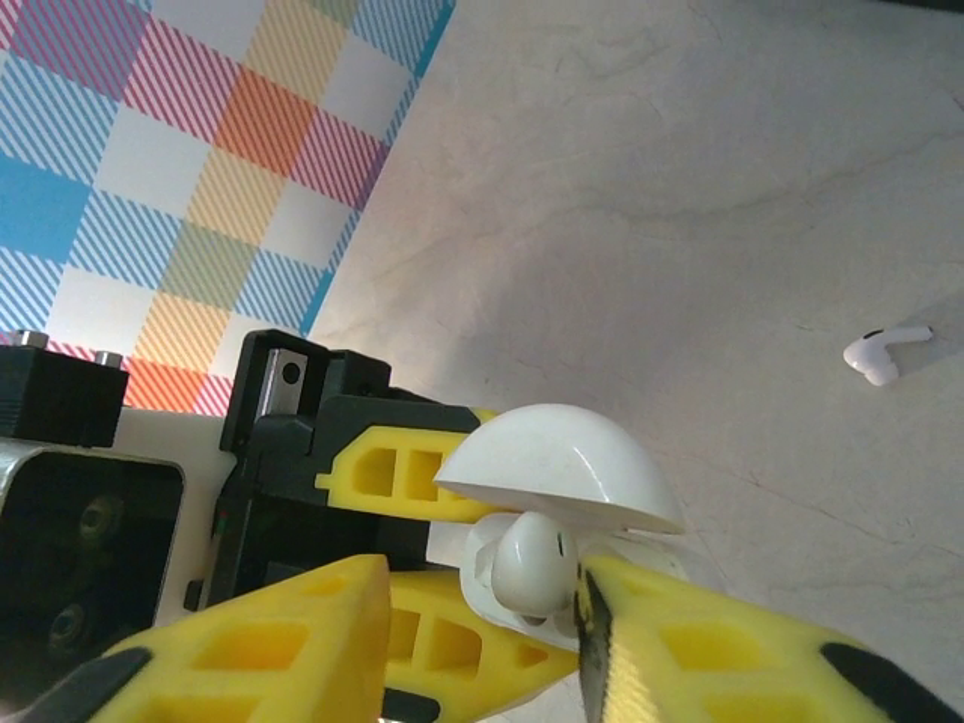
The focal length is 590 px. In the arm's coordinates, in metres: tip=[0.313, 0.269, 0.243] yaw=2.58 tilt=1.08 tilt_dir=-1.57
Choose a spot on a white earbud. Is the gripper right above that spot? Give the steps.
White earbud: pixel (865, 354)
Where the gripper would land: (491, 587)
Offset right in the image ≈ 0.021 m
Offset up in the image ≈ 0.097 m
Image right, in the arm's axes = (cos(yaw), sin(yaw)) = (cos(2.58), sin(2.58)) = (-0.846, 0.533)
Image up, in the arm's axes = (-sin(yaw), cos(yaw)) = (-0.533, -0.846)
Move = offset right × image right + offset up × image up = 0.021 × (-0.846, 0.533) + 0.097 × (-0.533, -0.846) = (-0.069, -0.071) m
Goal = tip + move = (0.313, 0.269) + (-0.069, -0.071) = (0.244, 0.198) m
Distance to move = √((-0.069)² + (-0.071)²) = 0.099 m
Lined up (within 0.02 m)? 0.099 ≥ 0.02, so no
